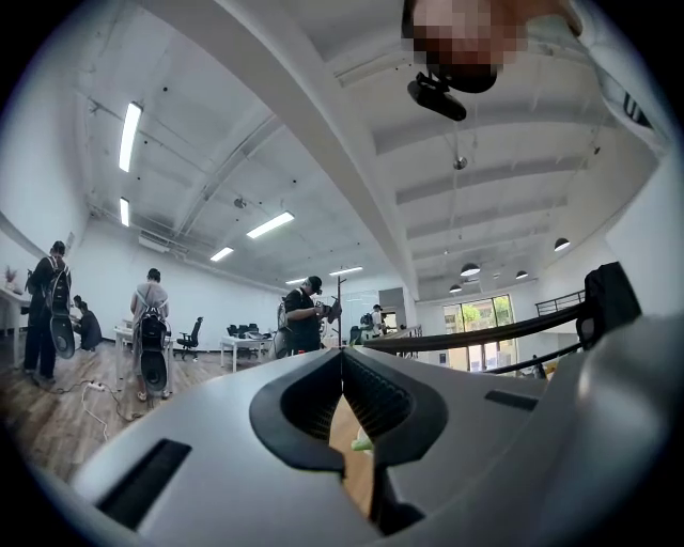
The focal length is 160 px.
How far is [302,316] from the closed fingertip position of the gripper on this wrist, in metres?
1.639

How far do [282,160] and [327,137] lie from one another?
1.916 meters

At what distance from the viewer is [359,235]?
4.580 m

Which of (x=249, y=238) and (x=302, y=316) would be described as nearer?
(x=302, y=316)

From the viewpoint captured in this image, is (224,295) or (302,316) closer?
(302,316)

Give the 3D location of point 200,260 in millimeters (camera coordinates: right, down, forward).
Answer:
(-4478, -351, 4176)

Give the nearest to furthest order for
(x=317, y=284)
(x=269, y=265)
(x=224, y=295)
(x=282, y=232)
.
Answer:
(x=317, y=284) → (x=282, y=232) → (x=224, y=295) → (x=269, y=265)

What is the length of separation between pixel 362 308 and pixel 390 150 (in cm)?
479.1

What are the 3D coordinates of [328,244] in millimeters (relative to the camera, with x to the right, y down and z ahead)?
(-388, -838, 4922)

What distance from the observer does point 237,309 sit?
5239 millimetres

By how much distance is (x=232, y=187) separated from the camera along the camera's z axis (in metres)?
2.513

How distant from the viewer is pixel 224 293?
494.4cm

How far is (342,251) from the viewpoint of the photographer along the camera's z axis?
5.493 metres

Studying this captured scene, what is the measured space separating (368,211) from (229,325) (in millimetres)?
5926

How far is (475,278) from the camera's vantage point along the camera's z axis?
5469 millimetres

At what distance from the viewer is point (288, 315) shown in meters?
1.665

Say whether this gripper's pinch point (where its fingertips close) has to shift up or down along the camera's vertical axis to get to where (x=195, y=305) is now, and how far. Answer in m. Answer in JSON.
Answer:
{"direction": "down", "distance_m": 1.019}

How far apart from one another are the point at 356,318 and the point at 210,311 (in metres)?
5.042

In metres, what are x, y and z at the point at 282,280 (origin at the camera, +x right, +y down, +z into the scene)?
(-2.516, 0.400, 6.698)

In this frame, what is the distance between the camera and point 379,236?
1908 millimetres

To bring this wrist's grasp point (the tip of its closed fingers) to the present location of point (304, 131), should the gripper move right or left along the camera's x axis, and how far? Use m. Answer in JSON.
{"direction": "left", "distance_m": 0.218}

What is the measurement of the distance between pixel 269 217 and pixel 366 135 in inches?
107.44

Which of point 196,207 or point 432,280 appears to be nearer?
point 196,207

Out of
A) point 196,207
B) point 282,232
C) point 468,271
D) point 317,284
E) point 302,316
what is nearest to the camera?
point 302,316

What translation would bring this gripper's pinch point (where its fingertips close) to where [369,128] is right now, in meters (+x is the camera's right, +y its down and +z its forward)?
(0.383, -2.043, 1.689)

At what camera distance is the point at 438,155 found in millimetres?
2139

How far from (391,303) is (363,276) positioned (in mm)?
1447
